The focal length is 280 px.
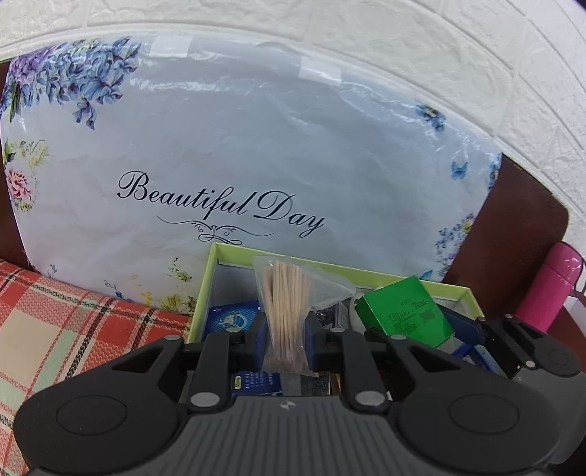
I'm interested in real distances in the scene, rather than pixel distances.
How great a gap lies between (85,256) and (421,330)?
12.59 inches

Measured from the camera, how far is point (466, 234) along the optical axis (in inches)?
9.85

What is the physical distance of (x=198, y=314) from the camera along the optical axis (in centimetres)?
17.0

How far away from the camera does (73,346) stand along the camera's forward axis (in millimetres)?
189

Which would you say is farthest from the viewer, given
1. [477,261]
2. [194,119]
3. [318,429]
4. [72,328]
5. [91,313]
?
[477,261]

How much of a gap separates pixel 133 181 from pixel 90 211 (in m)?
0.06

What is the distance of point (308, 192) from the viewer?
0.709ft

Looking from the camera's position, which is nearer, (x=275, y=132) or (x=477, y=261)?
(x=275, y=132)

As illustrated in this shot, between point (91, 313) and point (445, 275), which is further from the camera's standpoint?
point (445, 275)

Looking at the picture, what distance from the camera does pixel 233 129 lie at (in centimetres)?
18.6

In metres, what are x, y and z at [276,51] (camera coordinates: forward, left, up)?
(0.165, 0.011, 0.132)

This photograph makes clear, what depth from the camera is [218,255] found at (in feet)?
0.77

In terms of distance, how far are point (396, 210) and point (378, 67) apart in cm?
12.2

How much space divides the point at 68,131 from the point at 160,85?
94 mm

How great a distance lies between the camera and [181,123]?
179 mm

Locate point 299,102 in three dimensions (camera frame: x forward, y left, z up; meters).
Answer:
(0.179, -0.005, 0.095)

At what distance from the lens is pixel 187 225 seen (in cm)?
22.4

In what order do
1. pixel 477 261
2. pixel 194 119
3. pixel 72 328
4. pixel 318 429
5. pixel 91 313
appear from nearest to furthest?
pixel 318 429 < pixel 194 119 < pixel 72 328 < pixel 91 313 < pixel 477 261

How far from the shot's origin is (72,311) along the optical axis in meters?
0.22

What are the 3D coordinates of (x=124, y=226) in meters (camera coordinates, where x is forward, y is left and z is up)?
(0.218, 0.151, 0.011)

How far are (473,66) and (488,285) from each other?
25.9 centimetres

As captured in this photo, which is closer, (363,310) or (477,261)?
(363,310)

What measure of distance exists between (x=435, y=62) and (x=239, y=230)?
22.6 centimetres
